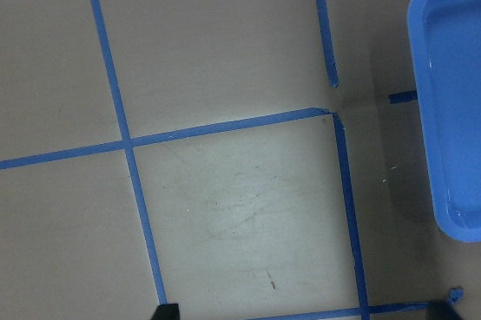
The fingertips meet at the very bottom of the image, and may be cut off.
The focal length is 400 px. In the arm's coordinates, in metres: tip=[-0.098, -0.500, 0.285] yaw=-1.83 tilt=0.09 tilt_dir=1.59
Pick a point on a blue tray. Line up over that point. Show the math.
Blue tray: pixel (478, 20)
Going straight down, the gripper lands at: (309, 177)
Offset right in the picture ≈ 0.171 m
Offset up in the picture ≈ 0.162 m
Picture right, in the arm's axes = (cos(yaw), sin(yaw)) = (cos(-1.83), sin(-1.83)) = (-0.256, -0.967)
Picture up, in the arm's axes = (-sin(yaw), cos(yaw)) = (0.967, -0.256)
Move = offset right × picture right + offset up × picture up = 0.171 × (-0.256, -0.967) + 0.162 × (0.967, -0.256) = (0.113, -0.207) m
Goal = tip + move = (-0.098, -0.500) + (0.113, -0.207) = (0.015, -0.707) m
Length of the move = √(0.113² + (-0.207)²) = 0.236 m
Already lined up (within 0.02 m)? 0.236 ≥ 0.02, so no
